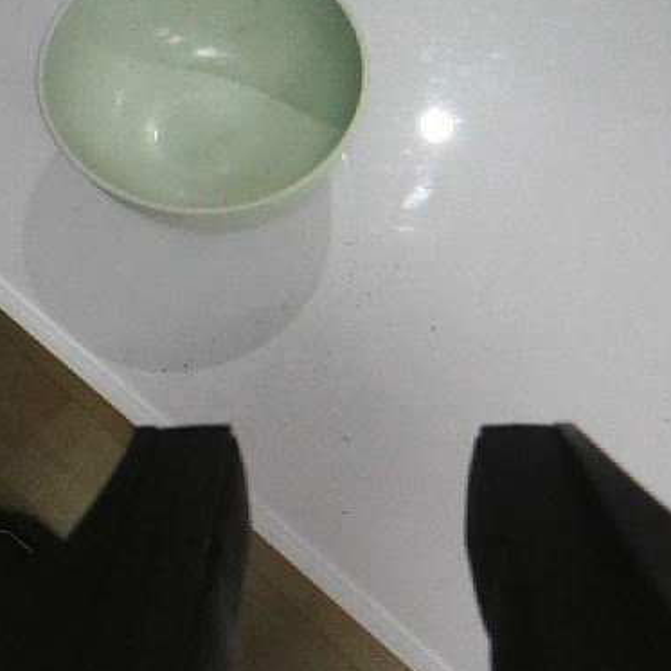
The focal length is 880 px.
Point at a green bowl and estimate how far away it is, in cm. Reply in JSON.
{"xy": [200, 67], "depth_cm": 41.7}
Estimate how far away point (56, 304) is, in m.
0.379
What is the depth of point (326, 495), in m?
0.355
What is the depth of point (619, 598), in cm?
8.2
